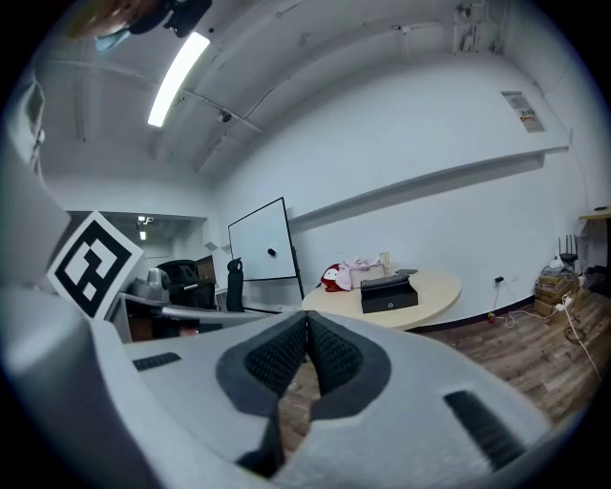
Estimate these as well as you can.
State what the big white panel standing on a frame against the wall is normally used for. Writing and drawing with markers
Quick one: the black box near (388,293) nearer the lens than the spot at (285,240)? Yep
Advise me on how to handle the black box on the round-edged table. Grip it firmly by its sides and keep it level as you lift it.
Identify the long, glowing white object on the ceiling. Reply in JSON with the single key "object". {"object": "ceiling light"}
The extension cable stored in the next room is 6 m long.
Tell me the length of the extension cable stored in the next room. 6 m
